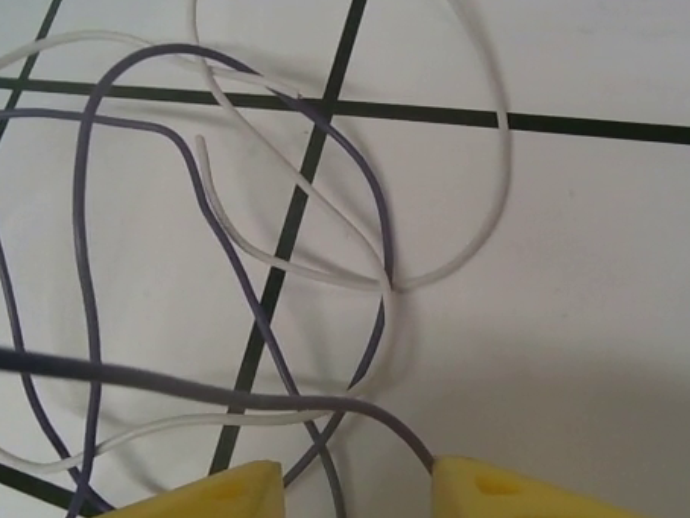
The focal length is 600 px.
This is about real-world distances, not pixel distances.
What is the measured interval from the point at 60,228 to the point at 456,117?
0.10 meters

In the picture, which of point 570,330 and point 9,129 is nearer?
point 570,330

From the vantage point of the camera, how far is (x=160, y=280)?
0.459 feet

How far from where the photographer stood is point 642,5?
0.13 m

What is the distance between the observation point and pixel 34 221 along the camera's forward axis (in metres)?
0.16

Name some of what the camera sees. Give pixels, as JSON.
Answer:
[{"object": "grey-purple cable", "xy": [163, 385]}, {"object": "white cable", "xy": [508, 149]}]

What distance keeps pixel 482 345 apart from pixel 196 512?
0.06 meters

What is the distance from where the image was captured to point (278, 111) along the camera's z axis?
0.15 m

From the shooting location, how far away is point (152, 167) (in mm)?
152

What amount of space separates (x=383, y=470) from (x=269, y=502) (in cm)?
3.5

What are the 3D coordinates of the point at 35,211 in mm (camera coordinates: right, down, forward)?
(-82, -12, 159)

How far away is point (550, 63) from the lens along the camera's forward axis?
0.13 metres

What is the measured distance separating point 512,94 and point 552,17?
2.1cm

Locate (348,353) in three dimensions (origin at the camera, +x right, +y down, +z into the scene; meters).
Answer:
(0.001, 0.019, 0.121)

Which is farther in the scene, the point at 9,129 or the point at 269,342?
the point at 9,129

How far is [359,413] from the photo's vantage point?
117 millimetres

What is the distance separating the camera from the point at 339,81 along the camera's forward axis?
0.14 meters

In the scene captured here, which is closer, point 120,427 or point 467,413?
point 467,413
